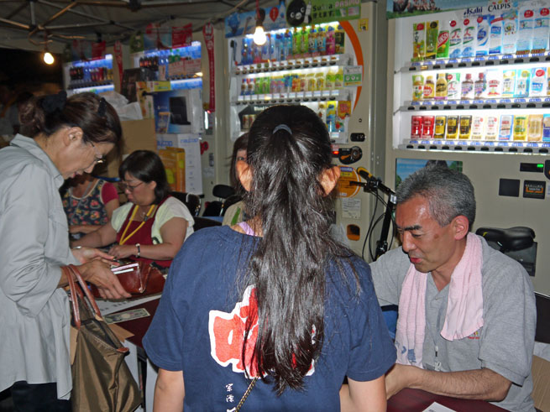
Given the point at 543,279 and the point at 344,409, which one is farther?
the point at 543,279

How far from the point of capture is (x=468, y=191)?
177cm

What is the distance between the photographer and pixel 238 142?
305 cm

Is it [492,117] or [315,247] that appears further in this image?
[492,117]

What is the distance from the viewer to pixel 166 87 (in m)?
6.00

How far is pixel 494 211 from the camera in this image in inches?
149

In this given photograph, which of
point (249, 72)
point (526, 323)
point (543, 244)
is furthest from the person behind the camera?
point (249, 72)

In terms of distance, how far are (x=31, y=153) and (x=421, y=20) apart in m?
3.57

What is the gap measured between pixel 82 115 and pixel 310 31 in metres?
3.27

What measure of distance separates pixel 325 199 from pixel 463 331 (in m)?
0.98

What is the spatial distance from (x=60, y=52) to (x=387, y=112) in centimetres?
635

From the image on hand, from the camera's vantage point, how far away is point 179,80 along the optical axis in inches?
235

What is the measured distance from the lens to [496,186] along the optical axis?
3.73 m

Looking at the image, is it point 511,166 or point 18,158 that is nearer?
point 18,158

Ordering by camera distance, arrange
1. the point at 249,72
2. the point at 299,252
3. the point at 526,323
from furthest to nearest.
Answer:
the point at 249,72
the point at 526,323
the point at 299,252

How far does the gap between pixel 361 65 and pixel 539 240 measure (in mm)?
2172

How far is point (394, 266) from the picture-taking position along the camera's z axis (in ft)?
6.89

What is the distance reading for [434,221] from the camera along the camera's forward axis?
1763 mm

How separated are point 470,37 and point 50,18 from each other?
4.97 m

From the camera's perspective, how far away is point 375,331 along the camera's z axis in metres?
1.10

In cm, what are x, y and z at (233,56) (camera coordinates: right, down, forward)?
(-49, -177, 523)

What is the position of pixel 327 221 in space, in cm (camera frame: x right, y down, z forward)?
(13, 4, 108)

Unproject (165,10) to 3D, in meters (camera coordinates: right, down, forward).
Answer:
(-1.40, -2.49, 5.62)
